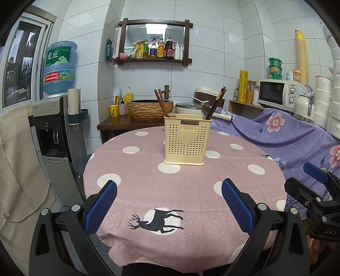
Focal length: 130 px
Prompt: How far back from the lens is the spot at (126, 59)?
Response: about 1020 mm

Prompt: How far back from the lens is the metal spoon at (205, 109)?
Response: about 400 mm

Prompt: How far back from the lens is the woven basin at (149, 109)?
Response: about 902 mm

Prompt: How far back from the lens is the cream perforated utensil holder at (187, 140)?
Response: about 398 mm

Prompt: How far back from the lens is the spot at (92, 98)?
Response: about 836 mm

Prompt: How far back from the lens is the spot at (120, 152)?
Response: about 486 mm

